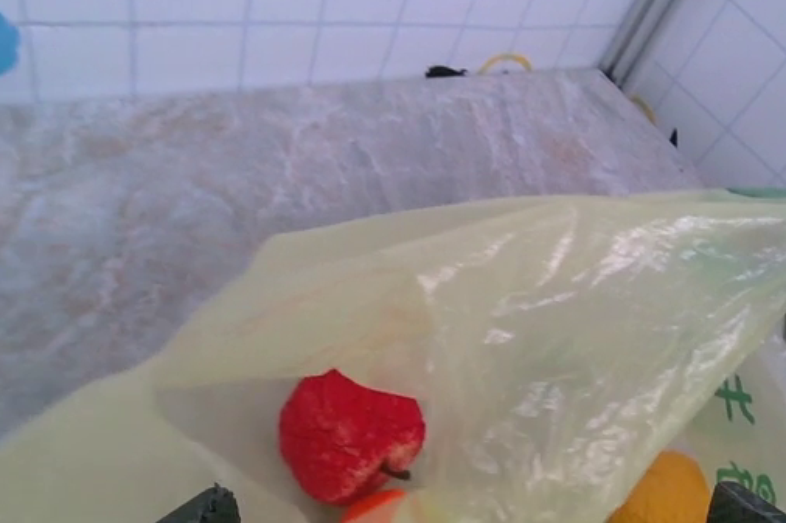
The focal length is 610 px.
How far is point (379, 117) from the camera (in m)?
0.50
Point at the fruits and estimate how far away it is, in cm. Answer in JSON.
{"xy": [350, 433], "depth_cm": 26.6}
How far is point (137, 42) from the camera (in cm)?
41.6
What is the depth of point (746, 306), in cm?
16.2
